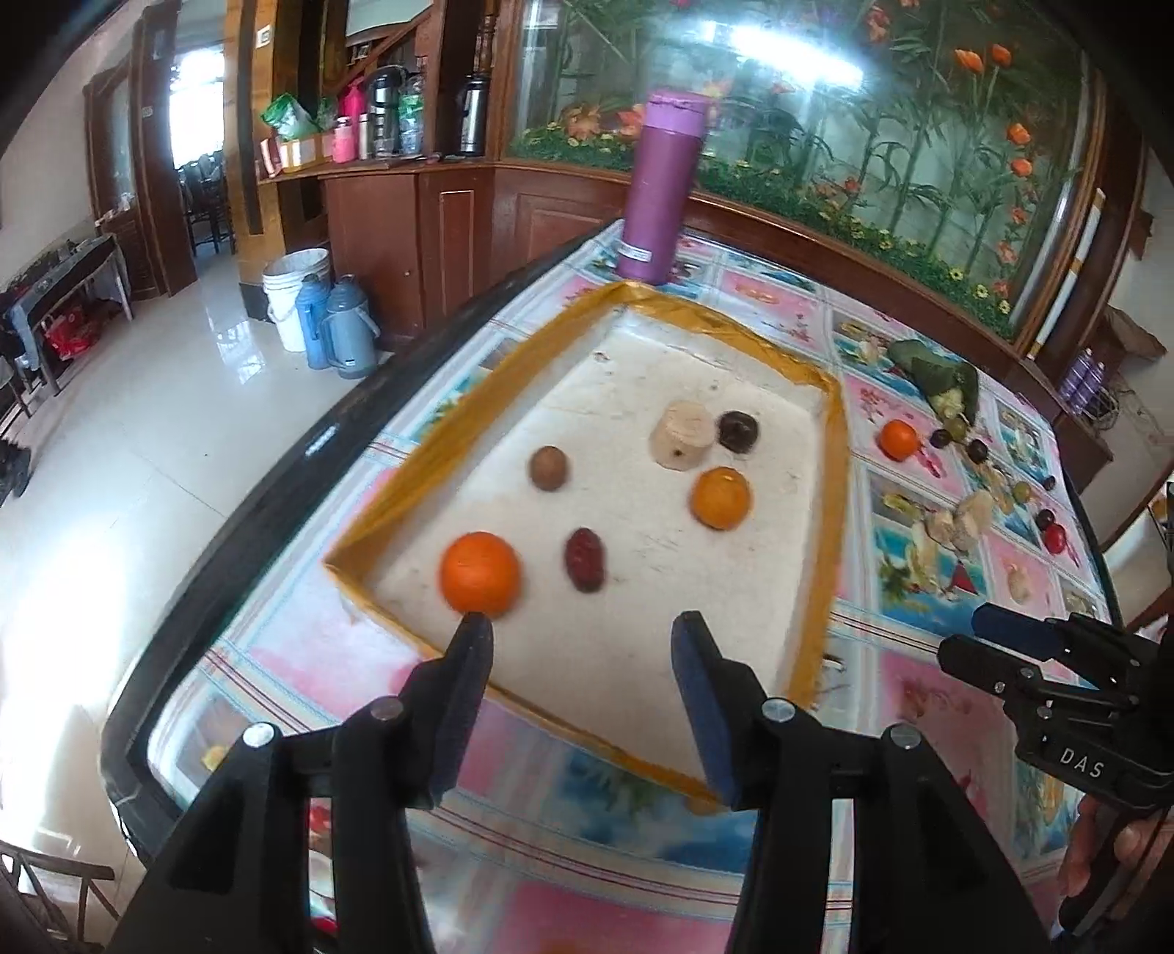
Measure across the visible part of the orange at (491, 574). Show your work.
Real size ≈ 3.2 cm
Opposite edges: (440, 568), (520, 578)
Size in pixels = √((520 - 440)² + (578 - 568)²) = 81 px
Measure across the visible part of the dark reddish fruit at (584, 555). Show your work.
Real size ≈ 2.9 cm
Opposite edges: (584, 528), (584, 591)
Size in pixels = 591 - 528 = 63 px
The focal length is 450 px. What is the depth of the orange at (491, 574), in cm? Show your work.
Distance from the camera = focal length · real size / size in pixels = 450 · 3.2 / 81 = 17.8 cm
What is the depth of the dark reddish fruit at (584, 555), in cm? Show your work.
Distance from the camera = focal length · real size / size in pixels = 450 · 2.9 / 63 = 20.7 cm
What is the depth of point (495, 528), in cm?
21.4
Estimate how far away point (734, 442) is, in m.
0.27
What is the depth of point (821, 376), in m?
0.29
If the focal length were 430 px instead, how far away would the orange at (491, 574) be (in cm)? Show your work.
Distance from the camera = focal length · real size / size in pixels = 430 · 3.2 / 81 = 17.0 cm
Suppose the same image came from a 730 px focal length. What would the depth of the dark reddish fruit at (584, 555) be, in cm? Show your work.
Distance from the camera = focal length · real size / size in pixels = 730 · 2.9 / 63 = 33.6 cm
